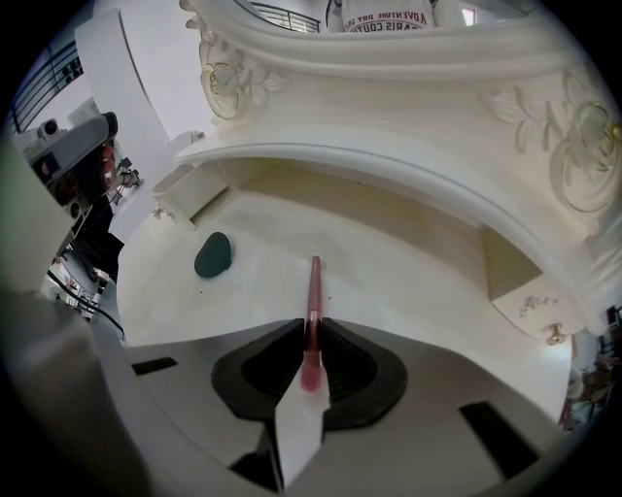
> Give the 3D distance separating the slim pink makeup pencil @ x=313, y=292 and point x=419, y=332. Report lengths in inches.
3.8 in
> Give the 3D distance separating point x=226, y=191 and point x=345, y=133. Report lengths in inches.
9.4 in
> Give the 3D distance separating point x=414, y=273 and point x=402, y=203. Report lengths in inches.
4.0 in
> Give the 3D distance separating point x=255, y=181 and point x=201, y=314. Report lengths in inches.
9.2 in
